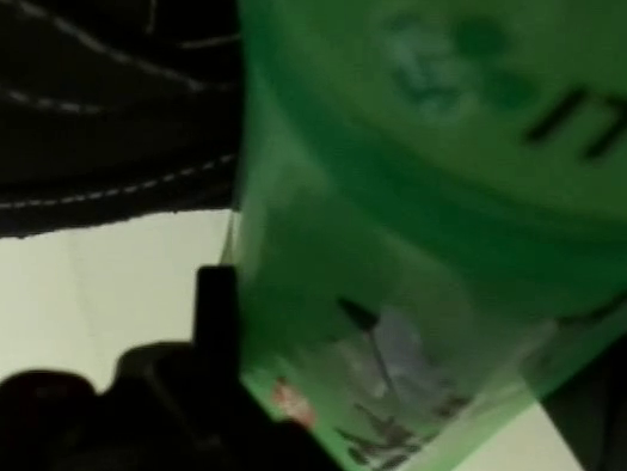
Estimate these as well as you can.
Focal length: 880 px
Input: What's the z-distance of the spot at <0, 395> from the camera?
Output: 11.1 centimeters.
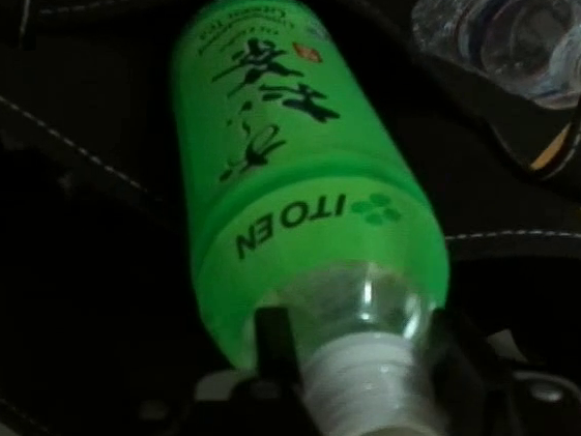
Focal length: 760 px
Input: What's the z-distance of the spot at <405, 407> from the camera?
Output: 14.7 centimeters.
